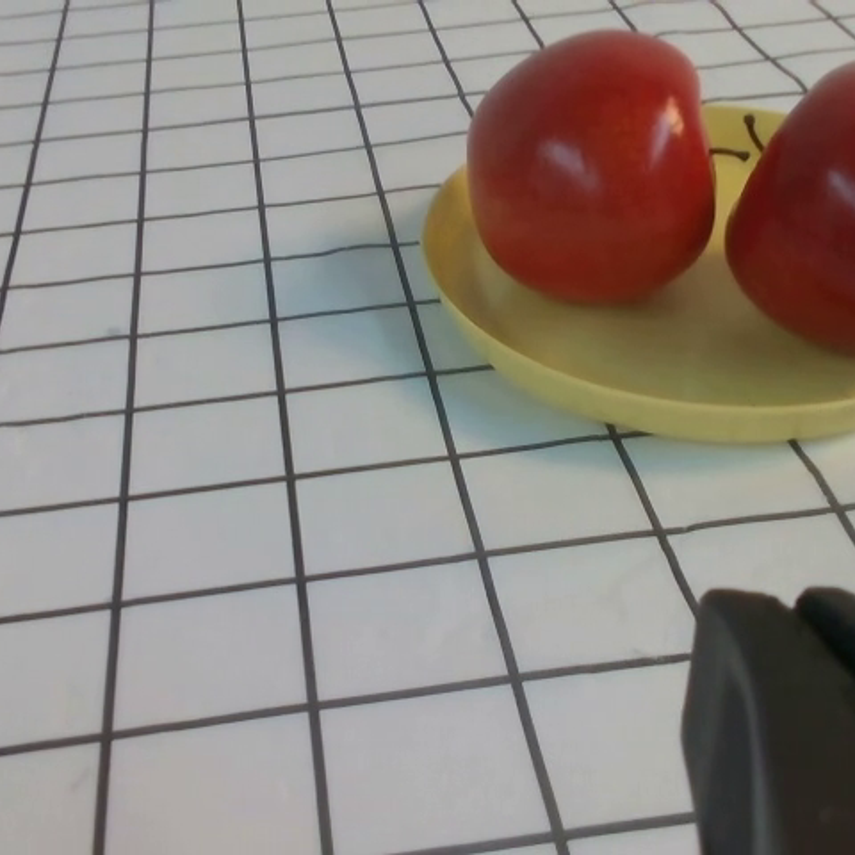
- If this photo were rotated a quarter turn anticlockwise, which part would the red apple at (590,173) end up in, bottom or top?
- Top
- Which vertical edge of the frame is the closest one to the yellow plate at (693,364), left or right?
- Right
